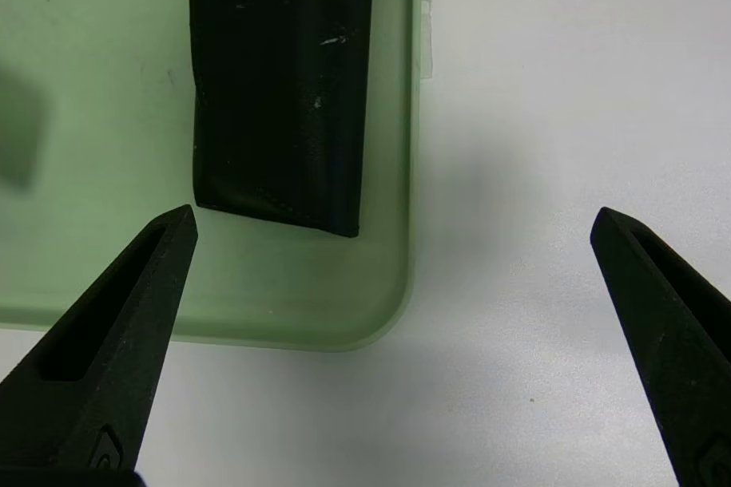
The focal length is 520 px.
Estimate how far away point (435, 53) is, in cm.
20.4
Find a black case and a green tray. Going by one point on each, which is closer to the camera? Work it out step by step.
Black case: pixel (281, 7), depth ≈ 17.4 cm
Green tray: pixel (50, 33), depth ≈ 23.5 cm
Compare the depths: 17.4 < 23.5
Answer: black case
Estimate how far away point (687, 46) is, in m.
0.186
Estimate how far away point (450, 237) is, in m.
0.209
